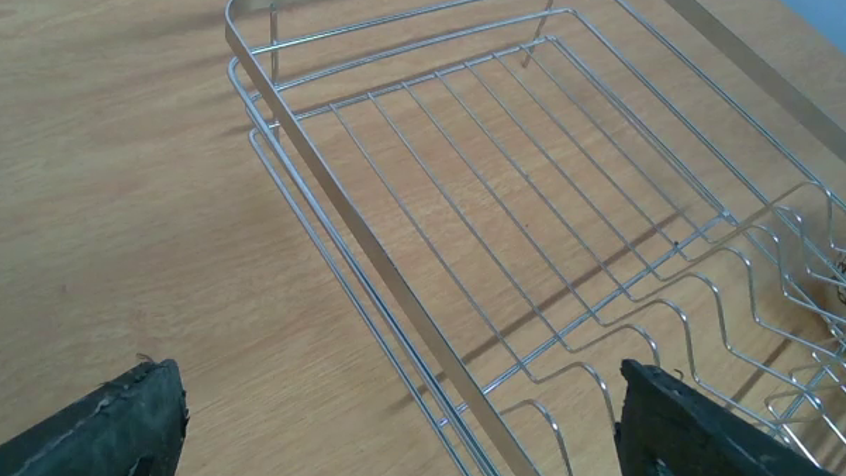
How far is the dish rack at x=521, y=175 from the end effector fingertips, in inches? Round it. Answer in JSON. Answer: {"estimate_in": 13}
